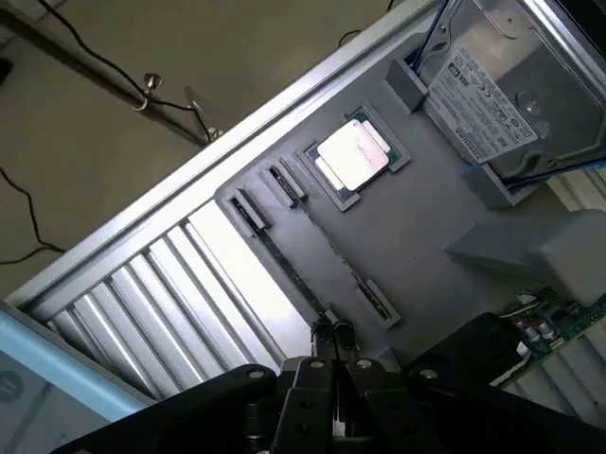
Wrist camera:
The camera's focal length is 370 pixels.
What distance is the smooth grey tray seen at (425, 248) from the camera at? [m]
0.279 meters
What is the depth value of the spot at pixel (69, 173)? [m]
1.181 meters
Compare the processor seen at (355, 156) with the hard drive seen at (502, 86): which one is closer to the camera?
The hard drive
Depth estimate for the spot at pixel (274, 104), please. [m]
0.294 meters
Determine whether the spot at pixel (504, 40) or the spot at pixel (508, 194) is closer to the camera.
The spot at pixel (504, 40)
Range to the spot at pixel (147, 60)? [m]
1.190 meters
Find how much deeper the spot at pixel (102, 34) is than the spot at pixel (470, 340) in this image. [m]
0.972 meters
